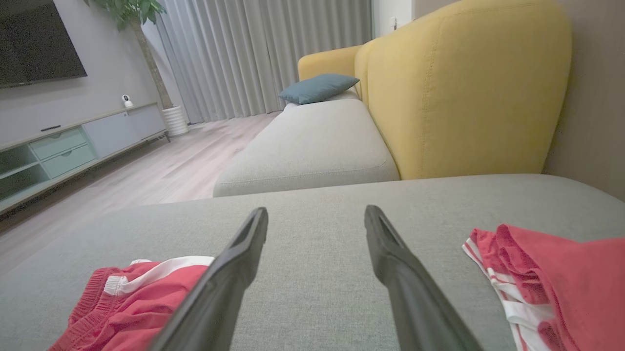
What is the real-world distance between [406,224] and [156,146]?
3.35 metres

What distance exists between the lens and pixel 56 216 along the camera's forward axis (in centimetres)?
154.8

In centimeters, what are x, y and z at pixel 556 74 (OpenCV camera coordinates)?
(47.1, -23.4, 43.9)

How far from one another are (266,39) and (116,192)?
109.52 inches

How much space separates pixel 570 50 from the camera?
16.63 inches

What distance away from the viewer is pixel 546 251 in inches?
8.48

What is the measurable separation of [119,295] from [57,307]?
144 mm

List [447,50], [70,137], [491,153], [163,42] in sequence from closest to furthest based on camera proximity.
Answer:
[447,50]
[491,153]
[70,137]
[163,42]

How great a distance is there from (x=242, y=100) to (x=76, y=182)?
237.1 cm

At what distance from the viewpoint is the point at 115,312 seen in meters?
0.25

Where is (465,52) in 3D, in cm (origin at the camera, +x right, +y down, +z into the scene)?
(28.8, -27.0, 44.4)

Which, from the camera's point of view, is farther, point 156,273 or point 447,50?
point 447,50

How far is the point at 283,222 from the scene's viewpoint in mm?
392

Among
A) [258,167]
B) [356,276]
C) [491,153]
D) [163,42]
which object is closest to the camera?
[356,276]

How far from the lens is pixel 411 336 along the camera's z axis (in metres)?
0.06

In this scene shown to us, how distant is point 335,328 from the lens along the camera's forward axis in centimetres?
22.8

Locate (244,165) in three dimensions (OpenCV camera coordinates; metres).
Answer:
(-0.213, -0.093, 0.752)

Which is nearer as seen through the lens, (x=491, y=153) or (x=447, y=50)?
(x=447, y=50)

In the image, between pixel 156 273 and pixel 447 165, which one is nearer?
pixel 156 273

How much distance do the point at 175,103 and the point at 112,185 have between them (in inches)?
88.08

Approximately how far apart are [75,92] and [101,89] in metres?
0.30

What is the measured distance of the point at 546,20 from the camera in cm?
40.9

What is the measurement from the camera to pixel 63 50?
6.741 feet
